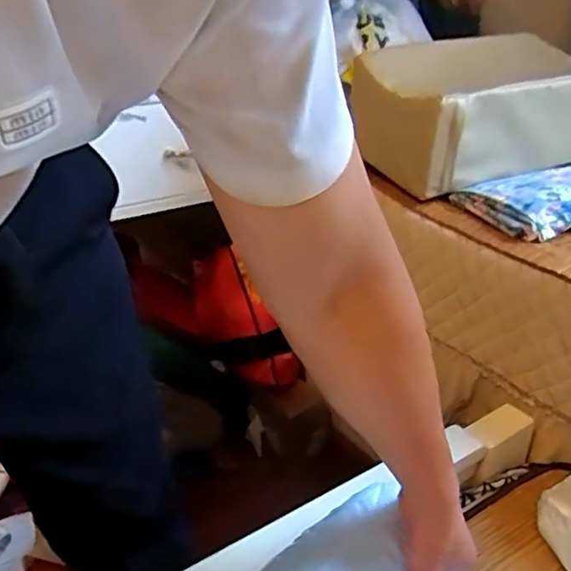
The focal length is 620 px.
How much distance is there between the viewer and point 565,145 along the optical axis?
106.4 centimetres

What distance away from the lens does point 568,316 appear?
0.72 m

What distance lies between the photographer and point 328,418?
1340mm

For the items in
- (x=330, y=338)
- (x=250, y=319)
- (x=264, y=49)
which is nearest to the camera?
(x=264, y=49)

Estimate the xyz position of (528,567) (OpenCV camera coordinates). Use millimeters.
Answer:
(290, 337, 671)

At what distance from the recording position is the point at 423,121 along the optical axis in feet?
3.06

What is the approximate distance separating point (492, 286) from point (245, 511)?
2.543 ft

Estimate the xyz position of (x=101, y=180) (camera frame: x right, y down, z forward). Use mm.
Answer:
(-146, -81, 561)

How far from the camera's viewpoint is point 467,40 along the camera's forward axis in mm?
1228

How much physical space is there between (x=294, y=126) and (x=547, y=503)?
575mm

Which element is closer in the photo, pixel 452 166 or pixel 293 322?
pixel 293 322

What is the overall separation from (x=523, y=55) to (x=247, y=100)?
1018 millimetres

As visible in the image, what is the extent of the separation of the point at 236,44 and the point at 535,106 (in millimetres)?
848

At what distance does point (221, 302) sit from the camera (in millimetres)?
1319

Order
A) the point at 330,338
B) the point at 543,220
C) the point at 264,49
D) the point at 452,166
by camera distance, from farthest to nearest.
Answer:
the point at 452,166
the point at 543,220
the point at 330,338
the point at 264,49

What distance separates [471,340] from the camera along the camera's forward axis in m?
0.87

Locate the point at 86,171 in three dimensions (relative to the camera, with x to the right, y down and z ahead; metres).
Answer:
(-0.152, -0.085, 0.542)

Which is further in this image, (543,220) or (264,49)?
(543,220)

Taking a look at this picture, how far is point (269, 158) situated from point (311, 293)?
104 mm

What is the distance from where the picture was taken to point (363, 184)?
37.6cm

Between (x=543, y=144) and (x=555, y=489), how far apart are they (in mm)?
584

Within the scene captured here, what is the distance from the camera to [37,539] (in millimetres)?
1163

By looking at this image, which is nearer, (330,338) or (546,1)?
(330,338)
